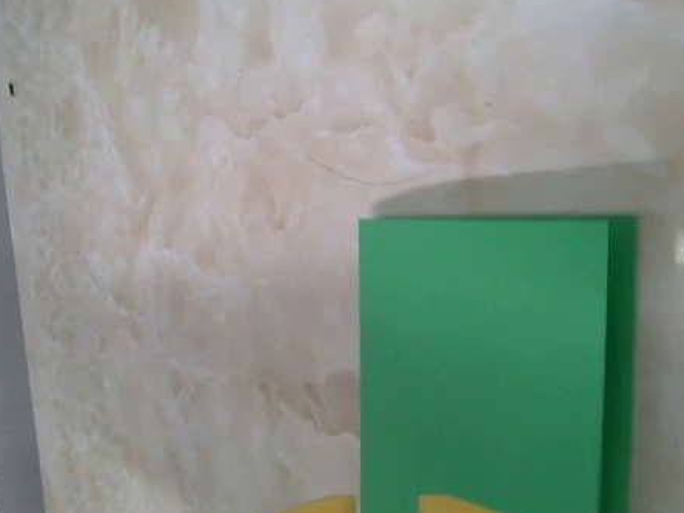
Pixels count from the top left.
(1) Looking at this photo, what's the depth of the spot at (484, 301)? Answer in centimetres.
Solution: About 15.3 cm
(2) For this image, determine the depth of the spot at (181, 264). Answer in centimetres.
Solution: About 32.7 cm
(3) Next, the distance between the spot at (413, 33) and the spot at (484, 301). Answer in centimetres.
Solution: About 8.8 cm
